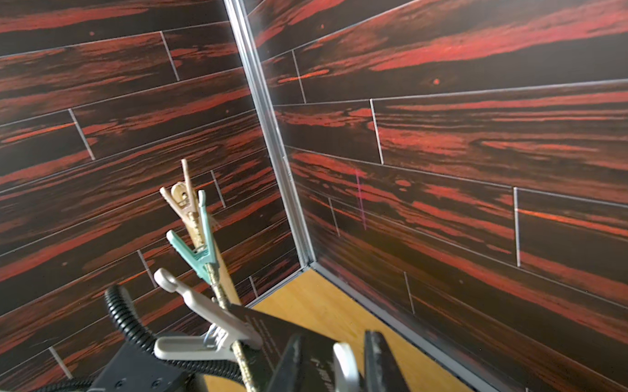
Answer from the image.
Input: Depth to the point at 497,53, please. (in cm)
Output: Approx. 31.8 centimeters.
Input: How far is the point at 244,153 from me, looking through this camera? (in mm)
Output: Approx. 918 millimeters.
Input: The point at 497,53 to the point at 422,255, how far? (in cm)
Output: Approx. 34.9 centimeters.
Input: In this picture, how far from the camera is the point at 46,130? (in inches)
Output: Approx. 26.7 inches.
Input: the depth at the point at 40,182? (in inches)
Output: Approx. 27.2 inches.
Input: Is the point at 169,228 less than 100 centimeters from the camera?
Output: Yes.
